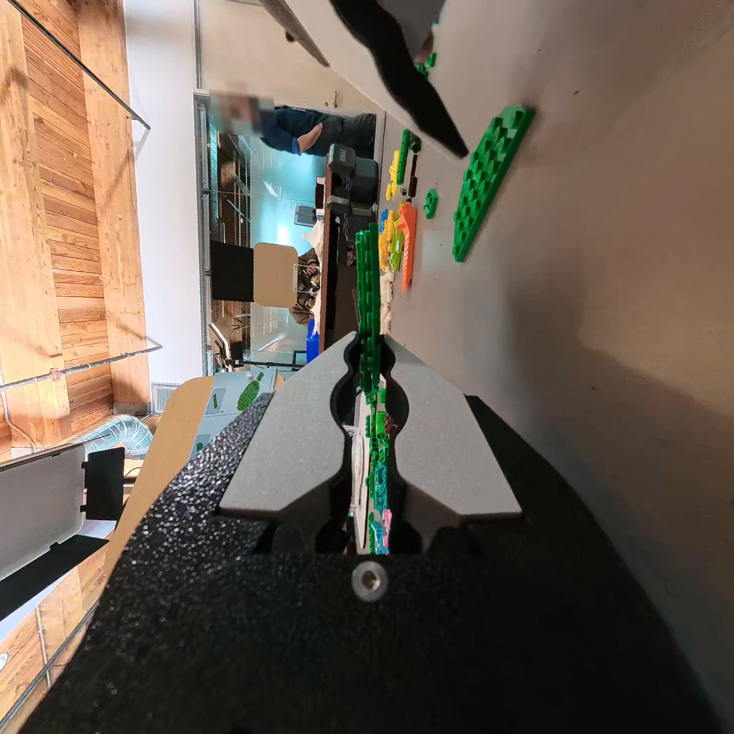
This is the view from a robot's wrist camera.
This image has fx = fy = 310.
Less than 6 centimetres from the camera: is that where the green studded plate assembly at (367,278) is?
no

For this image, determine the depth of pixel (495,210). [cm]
12.8

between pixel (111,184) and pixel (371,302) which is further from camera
pixel (111,184)

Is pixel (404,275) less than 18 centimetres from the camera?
no

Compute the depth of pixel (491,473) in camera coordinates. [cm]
7.2

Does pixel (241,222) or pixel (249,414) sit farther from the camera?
pixel (241,222)

